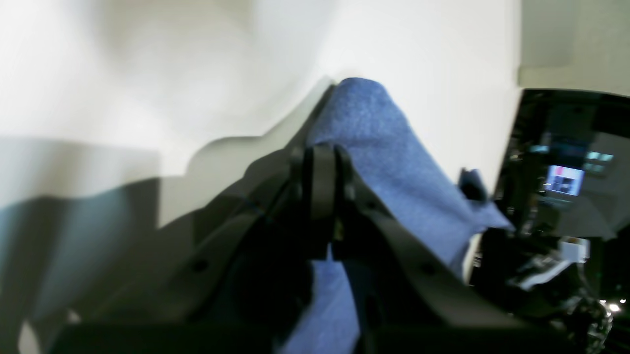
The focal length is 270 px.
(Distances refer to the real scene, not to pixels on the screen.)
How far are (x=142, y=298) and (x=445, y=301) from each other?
62 millimetres

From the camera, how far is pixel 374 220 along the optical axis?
80 millimetres

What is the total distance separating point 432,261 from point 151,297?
6.4 cm

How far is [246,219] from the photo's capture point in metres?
0.082

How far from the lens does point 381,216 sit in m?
0.082

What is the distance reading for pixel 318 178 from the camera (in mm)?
99

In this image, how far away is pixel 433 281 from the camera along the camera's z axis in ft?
0.199

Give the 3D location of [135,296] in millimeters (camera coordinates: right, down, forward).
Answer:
(-38, 24, 55)

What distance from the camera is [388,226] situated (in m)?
0.078

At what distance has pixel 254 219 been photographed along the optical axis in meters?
0.081

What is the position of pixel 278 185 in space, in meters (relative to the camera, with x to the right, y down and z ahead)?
(-0.016, 0.002, 0.099)

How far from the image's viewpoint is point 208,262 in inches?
2.54

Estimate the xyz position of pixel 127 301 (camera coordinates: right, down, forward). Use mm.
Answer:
(-39, 25, 54)

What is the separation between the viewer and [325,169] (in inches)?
3.97
